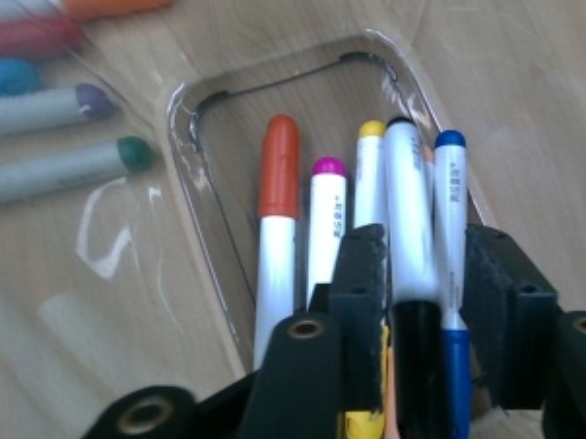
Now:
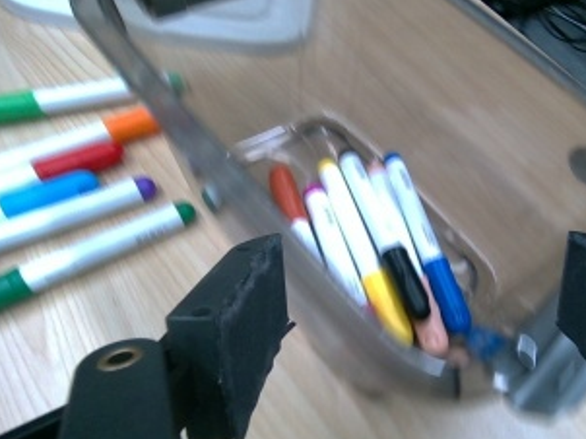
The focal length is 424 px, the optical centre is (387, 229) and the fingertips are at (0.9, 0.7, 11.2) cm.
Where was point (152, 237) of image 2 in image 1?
[80, 180]
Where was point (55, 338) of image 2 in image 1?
out of view
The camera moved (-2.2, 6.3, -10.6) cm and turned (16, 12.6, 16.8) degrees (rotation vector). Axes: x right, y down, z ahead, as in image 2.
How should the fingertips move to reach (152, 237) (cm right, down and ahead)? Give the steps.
Same point in image 1: (80, 180)
Lens distortion: small
Without the rotation = (80, 180) rotated by (-16, -12.6, -16.8) degrees = (-92, 434)
Parallax in x = -92 - 152 = -244 px
Pixels from centre = -92 - 387 = -479 px
Depth = (focal length * move right - pixels from centre * move ahead) / parallax = (424 * (-2.2) - (-479) * (-10.6)) / (-244) = (-932.8 - 5077.4) / (-244) = -6010.2 / (-244) = 24.6 cm
Right of the camera ≈ -13.8 cm
Down from the camera ≈ 0.5 cm
Offset = (right, down, depth) - fingertips = (-13.8, 0.5, 24.6) - (0.9, 0.7, 11.2) = (-14.7, -0.2, 13.4) cm
Between the fingers? no
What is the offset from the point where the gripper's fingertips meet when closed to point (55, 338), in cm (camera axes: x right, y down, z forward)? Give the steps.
Same point in image 1: out of view, so can't triangulate
Depth ≈ 21.7 cm
Right of the camera ≈ -17.2 cm
Down from the camera ≈ 5.7 cm
Offset = (right, down, depth) - fingertips = (-17.2, 5.7, 21.7) - (0.9, 0.7, 11.2) = (-18.1, 5.0, 10.5) cm
Between the fingers? no
